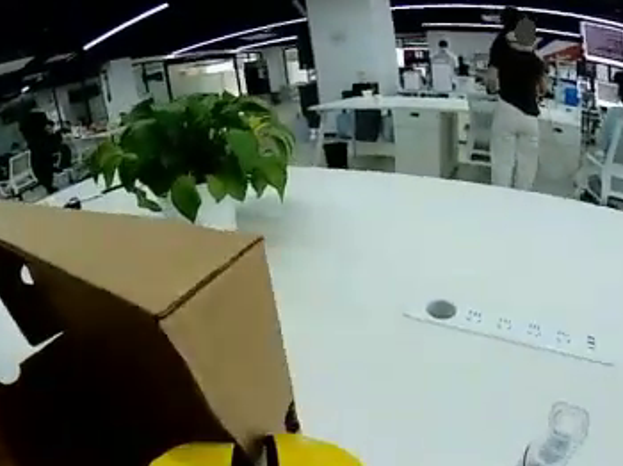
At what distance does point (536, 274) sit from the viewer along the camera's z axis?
0.50 m

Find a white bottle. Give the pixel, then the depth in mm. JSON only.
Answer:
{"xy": [545, 465], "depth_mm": 156}

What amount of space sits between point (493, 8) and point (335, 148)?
4007 millimetres

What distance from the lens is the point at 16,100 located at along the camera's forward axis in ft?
15.32

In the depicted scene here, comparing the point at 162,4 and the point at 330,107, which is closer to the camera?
the point at 330,107

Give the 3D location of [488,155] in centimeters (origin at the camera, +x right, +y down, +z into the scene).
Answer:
(136.0, -60.7, 260.5)

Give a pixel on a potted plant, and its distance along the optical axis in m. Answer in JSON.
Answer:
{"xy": [191, 153], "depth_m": 0.576}

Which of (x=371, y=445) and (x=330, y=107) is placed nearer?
(x=371, y=445)

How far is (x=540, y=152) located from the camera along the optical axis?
2.33 metres

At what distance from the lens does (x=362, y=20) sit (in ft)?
15.62

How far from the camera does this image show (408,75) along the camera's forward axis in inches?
201.57

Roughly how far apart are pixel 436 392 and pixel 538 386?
11.6 cm

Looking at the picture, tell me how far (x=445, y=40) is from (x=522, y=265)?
6.46m

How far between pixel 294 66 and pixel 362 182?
18.417ft

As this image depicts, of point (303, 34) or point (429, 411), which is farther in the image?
point (303, 34)

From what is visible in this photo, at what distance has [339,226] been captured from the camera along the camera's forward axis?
0.72 meters

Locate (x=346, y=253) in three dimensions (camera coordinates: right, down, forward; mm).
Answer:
(57, 33, 614)

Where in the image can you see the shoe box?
[137,367]

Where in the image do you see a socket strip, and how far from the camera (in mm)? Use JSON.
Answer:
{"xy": [511, 328], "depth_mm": 404}

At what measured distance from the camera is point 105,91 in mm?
5664

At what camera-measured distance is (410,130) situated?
2962mm
